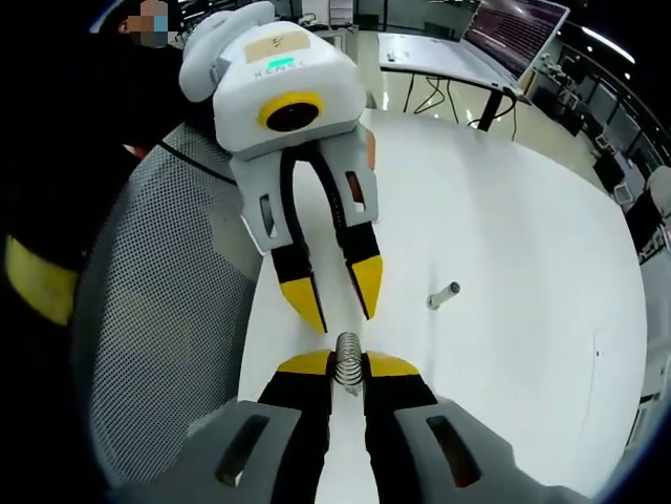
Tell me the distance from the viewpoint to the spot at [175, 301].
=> 17.3 cm
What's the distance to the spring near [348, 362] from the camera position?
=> 11.1 cm
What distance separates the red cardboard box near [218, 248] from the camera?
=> I don't see any red cardboard box in this image.
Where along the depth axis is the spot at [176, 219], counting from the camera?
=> 17.2 cm
